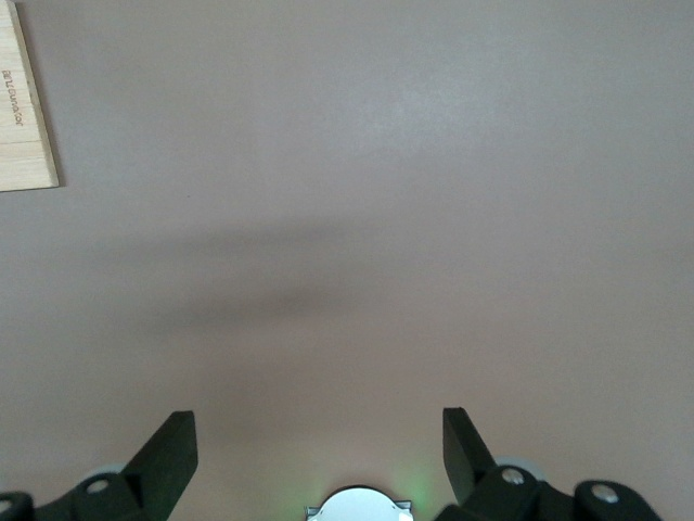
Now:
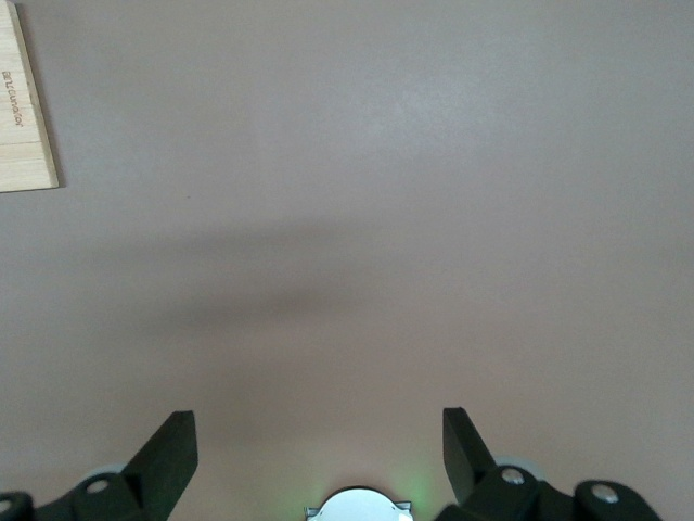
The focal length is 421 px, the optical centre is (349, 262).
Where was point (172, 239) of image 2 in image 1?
[173, 238]
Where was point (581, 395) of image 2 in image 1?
[582, 395]
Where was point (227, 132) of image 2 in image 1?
[227, 132]
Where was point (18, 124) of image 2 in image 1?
[19, 123]
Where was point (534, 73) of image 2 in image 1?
[534, 72]
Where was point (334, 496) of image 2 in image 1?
[334, 495]
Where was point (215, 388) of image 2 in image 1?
[215, 387]
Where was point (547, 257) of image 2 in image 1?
[547, 257]
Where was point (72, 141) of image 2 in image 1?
[72, 140]
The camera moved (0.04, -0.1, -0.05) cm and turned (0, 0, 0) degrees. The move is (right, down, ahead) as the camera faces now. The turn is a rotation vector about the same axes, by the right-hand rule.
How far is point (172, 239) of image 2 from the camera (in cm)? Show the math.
Same point in image 1: (173, 238)
Lens distortion: small
With the camera's turn undone = (173, 238) rotated by (0, 0, 0) degrees = (173, 238)
Shift in x = 173 - 172 = 1 px, too small to triangulate
Depth ≈ 62.2 cm
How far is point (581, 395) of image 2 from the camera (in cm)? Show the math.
Same point in image 1: (582, 395)
Lens distortion: small
With the camera's turn undone = (582, 395) rotated by (0, 0, 0) degrees = (582, 395)
Shift in x = 582 - 581 = 1 px, too small to triangulate
Depth ≈ 67.4 cm
